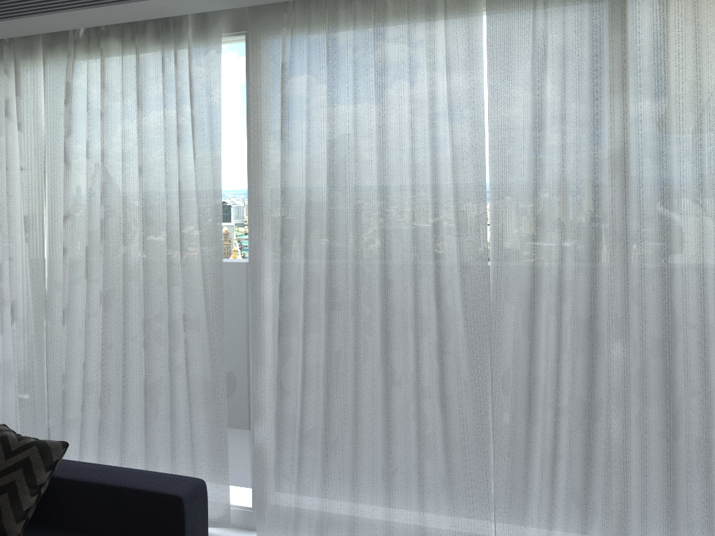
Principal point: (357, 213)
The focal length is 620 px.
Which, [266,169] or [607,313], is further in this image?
[266,169]

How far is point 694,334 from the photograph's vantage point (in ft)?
7.78

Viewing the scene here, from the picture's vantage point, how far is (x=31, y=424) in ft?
11.3

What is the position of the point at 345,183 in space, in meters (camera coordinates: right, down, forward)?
(-0.05, -0.13, 2.82)

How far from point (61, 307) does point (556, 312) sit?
260 cm

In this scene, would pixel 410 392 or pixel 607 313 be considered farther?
pixel 410 392

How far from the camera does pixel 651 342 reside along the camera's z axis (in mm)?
2421

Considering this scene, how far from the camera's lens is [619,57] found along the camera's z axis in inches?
96.0

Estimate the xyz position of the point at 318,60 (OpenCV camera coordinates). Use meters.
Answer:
(-0.18, -0.71, 2.87)

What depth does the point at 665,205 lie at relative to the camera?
2345 mm

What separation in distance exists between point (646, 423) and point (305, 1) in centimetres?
234

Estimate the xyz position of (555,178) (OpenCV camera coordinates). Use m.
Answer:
(0.81, -0.14, 2.53)

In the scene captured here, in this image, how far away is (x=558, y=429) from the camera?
250cm

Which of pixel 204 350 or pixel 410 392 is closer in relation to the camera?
pixel 410 392

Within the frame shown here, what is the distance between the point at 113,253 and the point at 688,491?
2847 mm

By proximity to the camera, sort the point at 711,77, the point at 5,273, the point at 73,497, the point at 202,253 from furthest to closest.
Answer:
the point at 5,273, the point at 202,253, the point at 73,497, the point at 711,77

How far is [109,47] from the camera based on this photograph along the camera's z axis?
3224 mm

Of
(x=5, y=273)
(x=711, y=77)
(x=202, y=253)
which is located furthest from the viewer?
(x=5, y=273)

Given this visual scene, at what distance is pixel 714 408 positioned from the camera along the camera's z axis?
2357 millimetres

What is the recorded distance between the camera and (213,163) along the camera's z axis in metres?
3.05

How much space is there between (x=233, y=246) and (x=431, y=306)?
3.56ft

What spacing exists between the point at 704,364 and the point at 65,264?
3.03 m

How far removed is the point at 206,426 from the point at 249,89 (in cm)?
170
